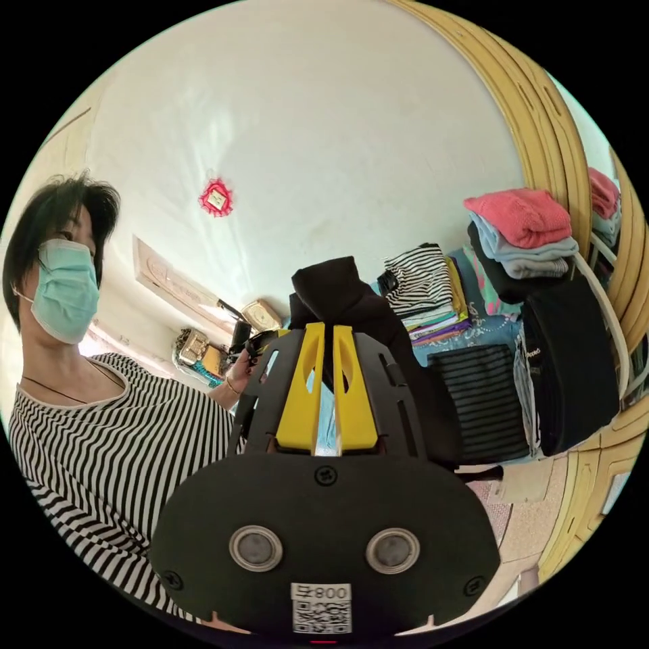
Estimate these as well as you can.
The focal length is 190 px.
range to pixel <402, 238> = 1089 mm
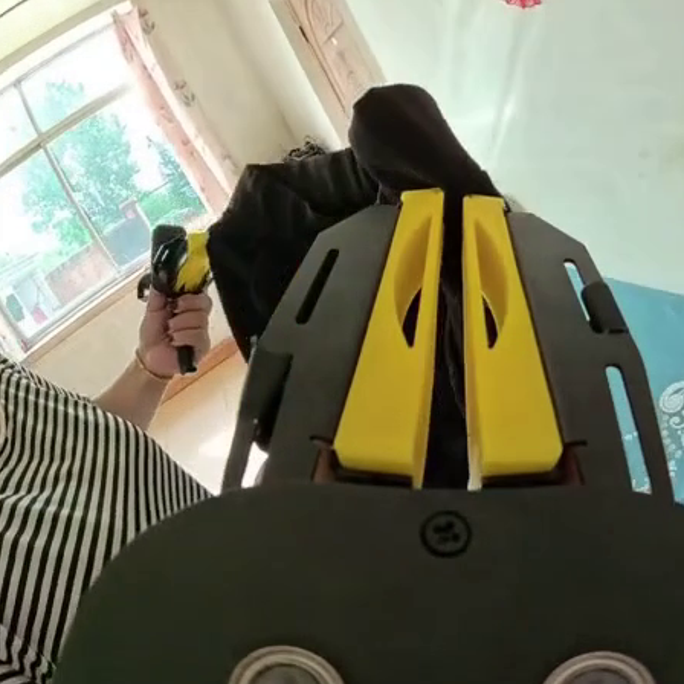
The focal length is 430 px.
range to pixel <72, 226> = 3935 mm
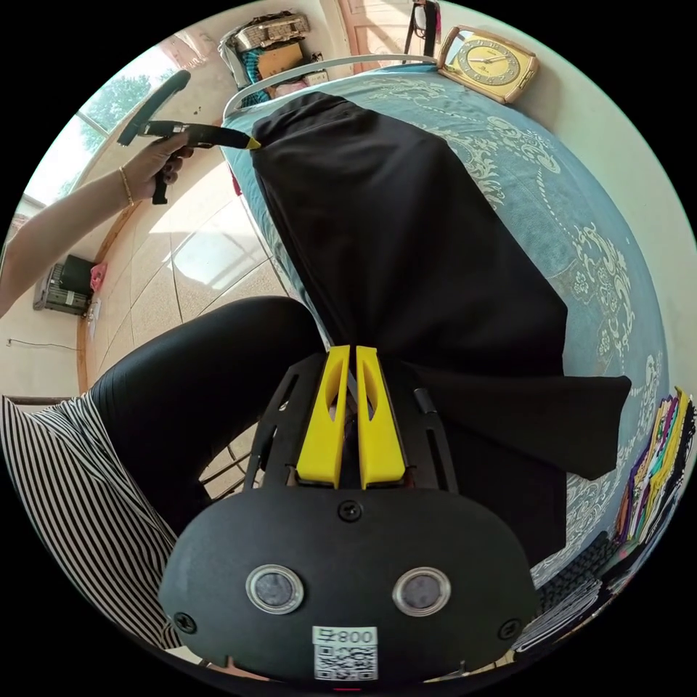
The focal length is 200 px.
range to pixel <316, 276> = 259 mm
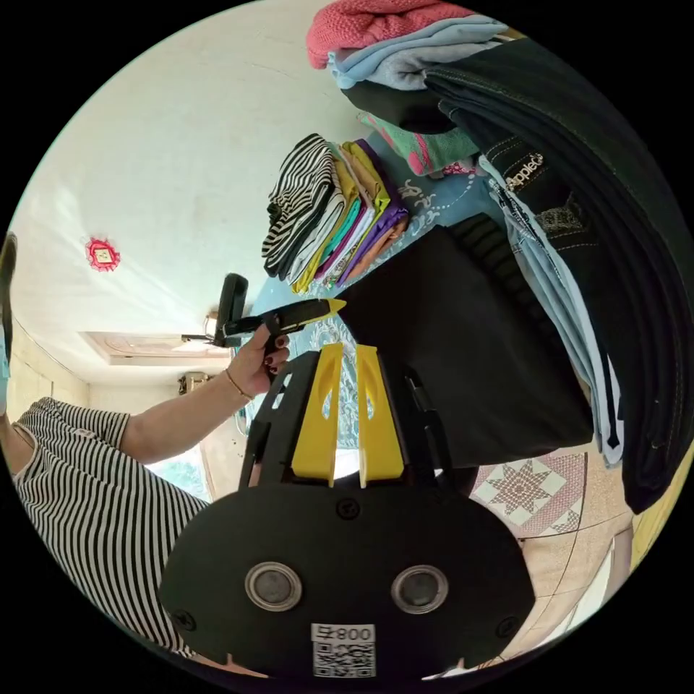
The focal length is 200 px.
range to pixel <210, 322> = 1727 mm
